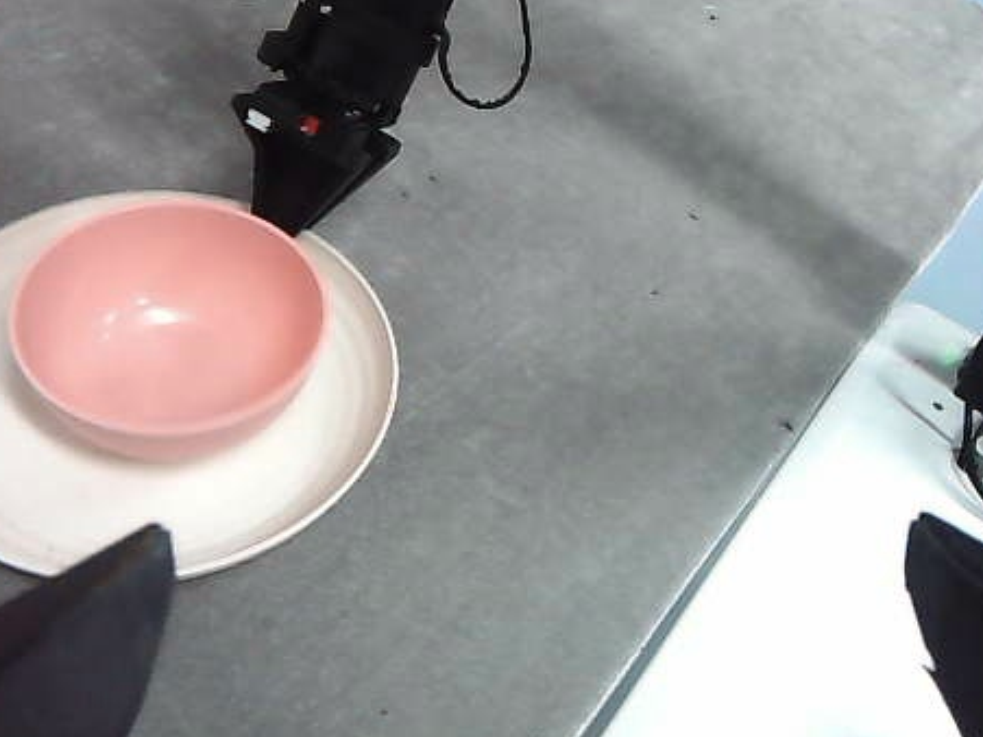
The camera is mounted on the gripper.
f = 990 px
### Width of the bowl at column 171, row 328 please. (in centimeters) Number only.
13

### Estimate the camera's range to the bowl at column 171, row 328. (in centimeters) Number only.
47

